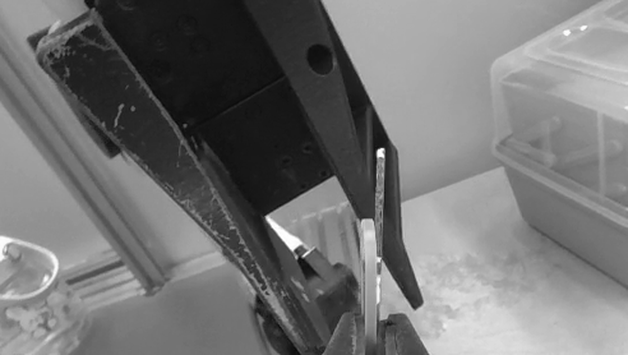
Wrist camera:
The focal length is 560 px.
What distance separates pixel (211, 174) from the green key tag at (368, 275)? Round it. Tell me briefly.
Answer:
The distance is about 0.07 m.
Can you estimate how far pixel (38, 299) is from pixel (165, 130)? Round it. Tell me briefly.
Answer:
It's about 0.64 m.
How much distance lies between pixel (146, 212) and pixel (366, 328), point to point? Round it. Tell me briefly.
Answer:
I get 0.72 m.
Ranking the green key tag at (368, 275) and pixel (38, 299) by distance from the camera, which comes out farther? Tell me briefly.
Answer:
Farther: pixel (38, 299)
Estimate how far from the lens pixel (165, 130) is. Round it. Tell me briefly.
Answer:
Its depth is about 0.17 m.
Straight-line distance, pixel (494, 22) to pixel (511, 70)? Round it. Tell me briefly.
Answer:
roughly 0.19 m
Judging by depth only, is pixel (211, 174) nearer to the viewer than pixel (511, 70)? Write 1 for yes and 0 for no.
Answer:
1
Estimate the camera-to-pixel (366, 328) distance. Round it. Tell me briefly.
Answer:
It's roughly 0.12 m from the lens.
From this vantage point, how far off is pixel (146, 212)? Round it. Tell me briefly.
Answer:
It's roughly 0.80 m from the lens.
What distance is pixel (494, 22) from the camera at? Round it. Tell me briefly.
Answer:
0.69 m or so.
